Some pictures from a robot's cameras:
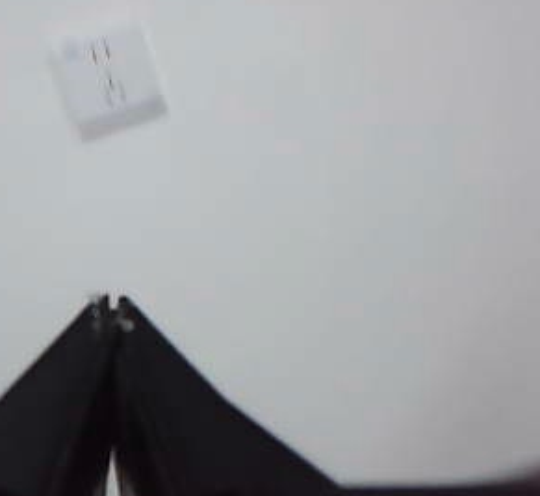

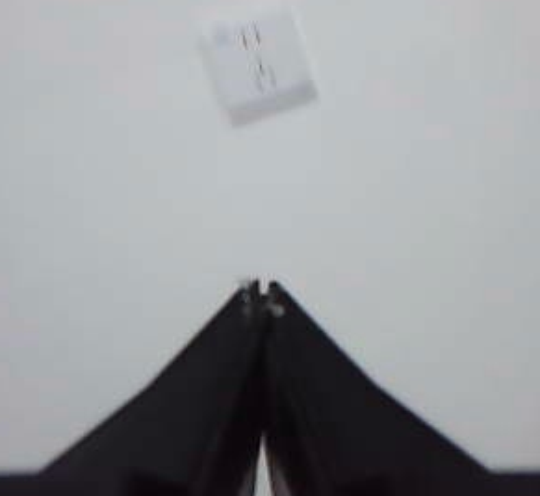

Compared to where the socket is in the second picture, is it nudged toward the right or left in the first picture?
left
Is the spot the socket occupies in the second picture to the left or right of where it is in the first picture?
right
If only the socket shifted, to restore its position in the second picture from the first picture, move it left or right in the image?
right
